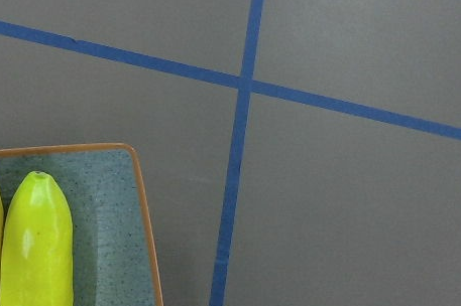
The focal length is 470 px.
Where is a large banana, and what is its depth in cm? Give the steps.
Position in the image: (35, 300)
Endpoints: (0, 285), (72, 292)
Size in the image = sqrt((72 - 0)^2 + (292 - 285)^2) = 72 px
Actual size ≈ 3.7 cm
Depth = focal length * actual size / size in the image = 470 * 3.7 / 72 = 24.2 cm
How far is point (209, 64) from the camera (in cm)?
36.3
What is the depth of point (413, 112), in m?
0.388
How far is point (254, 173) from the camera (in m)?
0.355
